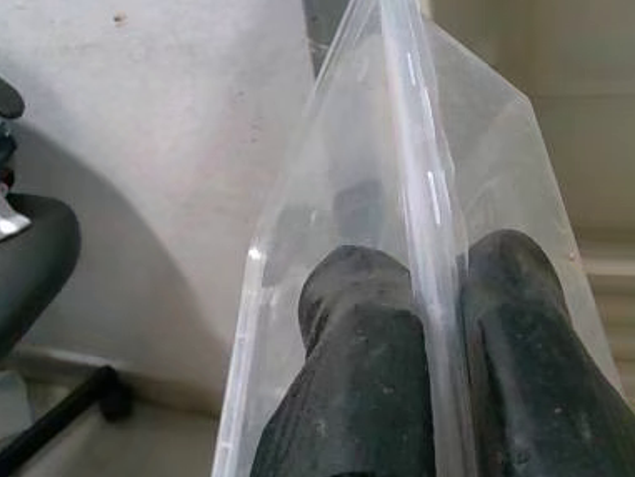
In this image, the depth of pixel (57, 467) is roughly 1055 mm.
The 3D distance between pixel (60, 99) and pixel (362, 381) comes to 873 mm.
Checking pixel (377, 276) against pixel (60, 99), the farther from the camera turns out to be pixel (60, 99).
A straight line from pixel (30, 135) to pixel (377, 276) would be 913 mm long.
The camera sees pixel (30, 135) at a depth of 906 mm.
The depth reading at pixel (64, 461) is 1065 mm.
